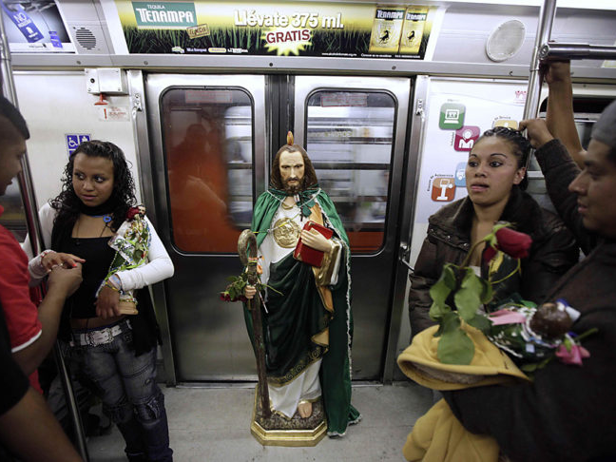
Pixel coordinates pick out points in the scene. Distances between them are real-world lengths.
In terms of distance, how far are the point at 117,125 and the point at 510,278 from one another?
2654 millimetres

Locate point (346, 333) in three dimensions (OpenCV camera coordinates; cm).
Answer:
(27, 72, 212)

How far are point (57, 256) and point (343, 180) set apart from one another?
6.50 feet

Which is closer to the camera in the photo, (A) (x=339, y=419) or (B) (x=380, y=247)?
(A) (x=339, y=419)

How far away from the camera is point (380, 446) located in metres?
2.28

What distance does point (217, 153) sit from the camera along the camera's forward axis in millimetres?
2429

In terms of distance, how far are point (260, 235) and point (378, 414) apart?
185cm

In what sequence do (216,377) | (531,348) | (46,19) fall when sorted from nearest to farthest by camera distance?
(531,348) → (46,19) → (216,377)

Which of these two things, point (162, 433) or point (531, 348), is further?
point (162, 433)

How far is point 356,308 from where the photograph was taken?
2.73 meters

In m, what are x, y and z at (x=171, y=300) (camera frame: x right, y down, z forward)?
(-1.21, 0.62, 2.62)

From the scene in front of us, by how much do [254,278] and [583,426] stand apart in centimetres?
145

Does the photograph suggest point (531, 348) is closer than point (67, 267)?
Yes

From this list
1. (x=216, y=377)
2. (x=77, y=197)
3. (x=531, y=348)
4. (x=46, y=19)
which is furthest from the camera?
(x=216, y=377)

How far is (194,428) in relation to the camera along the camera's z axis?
2356mm

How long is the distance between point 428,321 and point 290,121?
176 cm

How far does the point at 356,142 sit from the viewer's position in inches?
98.5

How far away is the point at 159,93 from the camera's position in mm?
2247

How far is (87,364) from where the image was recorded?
161 centimetres

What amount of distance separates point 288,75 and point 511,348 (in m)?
2.20

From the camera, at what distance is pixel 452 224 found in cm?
144

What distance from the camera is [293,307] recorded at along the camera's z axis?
2.04 metres

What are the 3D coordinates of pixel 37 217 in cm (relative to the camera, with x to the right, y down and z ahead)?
(-115, -6, 124)
